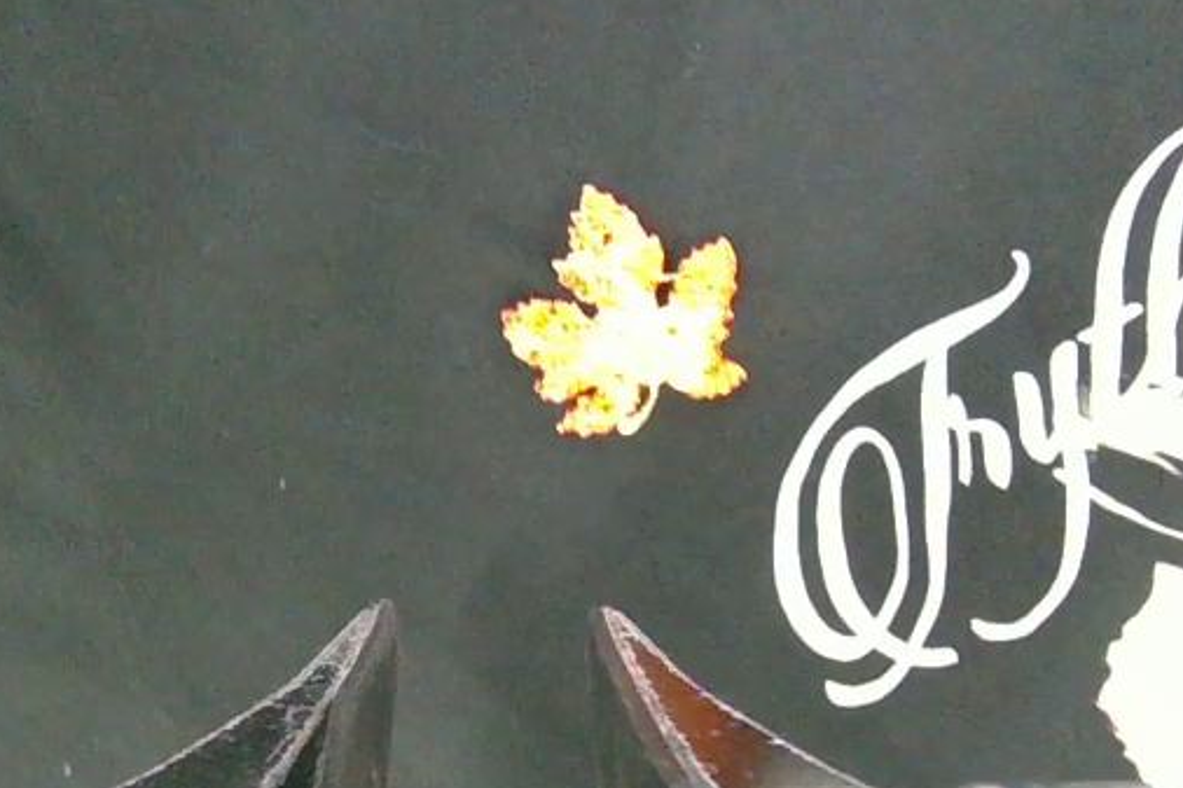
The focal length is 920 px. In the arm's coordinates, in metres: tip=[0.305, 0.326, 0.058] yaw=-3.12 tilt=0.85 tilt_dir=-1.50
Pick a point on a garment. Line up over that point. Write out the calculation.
Garment: pixel (153, 234)
Going straight down, the gripper lands at: (504, 609)
Offset right in the picture: about -0.069 m
Offset up in the picture: about 0.075 m
Picture right, in the arm's axes = (cos(yaw), sin(yaw)) = (cos(-3.12), sin(-3.12)) = (-1.000, -0.022)
Picture up, in the arm's axes = (-sin(yaw), cos(yaw)) = (0.022, -1.000)
Move = offset right * picture right + offset up * picture up = -0.069 * (-1.000, -0.022) + 0.075 * (0.022, -1.000) = (0.071, -0.073) m
Target = tip + move = (0.305, 0.326) + (0.071, -0.073) = (0.376, 0.253) m
Distance to move = sqrt(0.071^2 + (-0.073)^2) = 0.102 m
Already lined up (within 0.02 m)? 0.102 >= 0.02, so no
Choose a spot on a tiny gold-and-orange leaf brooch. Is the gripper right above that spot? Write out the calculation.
Tiny gold-and-orange leaf brooch: pixel (606, 363)
Going straight down, the gripper lands at: (504, 609)
Offset right in the picture: about 0.020 m
Offset up in the picture: about 0.048 m
Picture right, in the arm's axes = (cos(yaw), sin(yaw)) = (cos(-3.12), sin(-3.12)) = (-1.000, -0.022)
Picture up, in the arm's axes = (-sin(yaw), cos(yaw)) = (0.022, -1.000)
Move = offset right * picture right + offset up * picture up = 0.020 * (-1.000, -0.022) + 0.048 * (0.022, -1.000) = (-0.019, -0.048) m
Target = tip + move = (0.305, 0.326) + (-0.019, -0.048) = (0.286, 0.278) m
Distance to move = sqrt((-0.019)^2 + (-0.048)^2) = 0.052 m
Lined up (within 0.02 m)? 0.052 >= 0.02, so no
